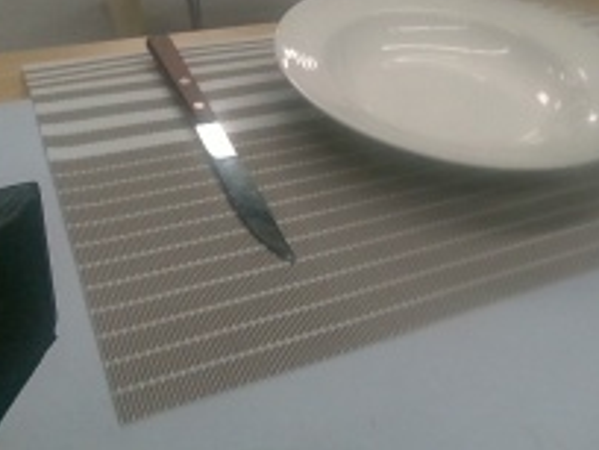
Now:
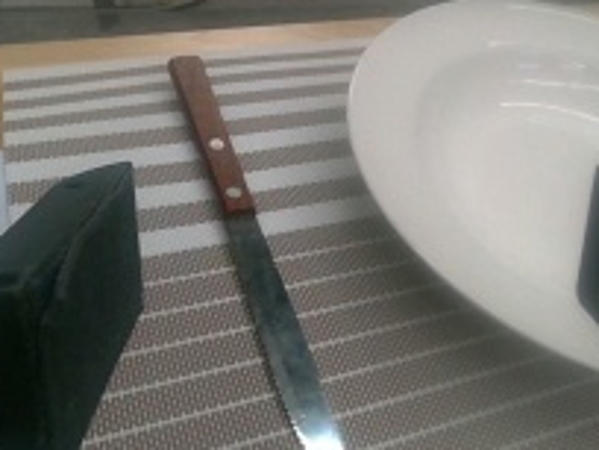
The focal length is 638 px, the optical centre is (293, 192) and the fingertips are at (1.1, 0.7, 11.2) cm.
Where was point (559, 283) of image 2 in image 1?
[436, 132]
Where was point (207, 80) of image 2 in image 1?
[175, 49]
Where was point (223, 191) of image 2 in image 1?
[191, 106]
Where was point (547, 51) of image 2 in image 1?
[430, 12]
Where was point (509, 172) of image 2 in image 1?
[404, 86]
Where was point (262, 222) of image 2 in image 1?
[222, 126]
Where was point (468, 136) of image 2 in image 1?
[372, 67]
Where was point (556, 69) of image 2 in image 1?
[435, 21]
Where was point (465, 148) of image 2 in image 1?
[371, 74]
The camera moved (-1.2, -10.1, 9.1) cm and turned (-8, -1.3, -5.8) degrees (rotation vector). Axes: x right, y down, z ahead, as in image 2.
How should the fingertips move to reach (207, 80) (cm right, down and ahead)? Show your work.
Same point in image 1: (175, 49)
Lens distortion: small
With the camera's turn undone = (175, 49) rotated by (8, 1.3, 5.8) degrees = (205, -58)
Parallax in y = -58 - 80 = -138 px
Pixels from centre = -58 - 192 = -250 px
Depth = (focal length * move down - pixels from centre * move ahead) / parallax = (638 * (-10.1) - (-250) * 9.1) / (-138) = (-6443.8 - (-2275)) / (-138) = -4168.8 / (-138) = 30.2 cm
Right of the camera = (x - centre x) * depth / focal length = (207 - 293) * 30.2 / 638 = -4.1 cm
Down from the camera = (y - centre y) * depth / focal length = (80 - 192) * 30.2 / 638 = -5.3 cm
From the fingertips = (right, down, depth) - fingertips = (-4.1, -5.3, 30.2) - (1.1, 0.7, 11.2) = (-5.2, -6.0, 19.0) cm
Between the fingers? no
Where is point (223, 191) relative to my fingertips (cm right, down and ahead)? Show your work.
Same point in image 1: (191, 106)
Lens distortion: small
With the camera's turn undone = (191, 106) rotated by (8, 1.3, 5.8) degrees = (217, 4)
Parallax in y = 4 - 191 = -187 px
Pixels from centre = 4 - 192 = -188 px
Depth = (focal length * move down - pixels from centre * move ahead) / parallax = (638 * (-10.1) - (-188) * 9.1) / (-187) = (-6443.8 - (-1710.8)) / (-187) = -4733 / (-187) = 25.3 cm
Right of the camera = (x - centre x) * depth / focal length = (223 - 293) * 25.3 / 638 = -2.8 cm
Down from the camera = (y - centre y) * depth / focal length = (191 - 192) * 25.3 / 638 = 0.0 cm
From the fingertips = (right, down, depth) - fingertips = (-2.8, 0.0, 25.3) - (1.1, 0.7, 11.2) = (-3.9, -0.7, 14.1) cm
Between the fingers? no
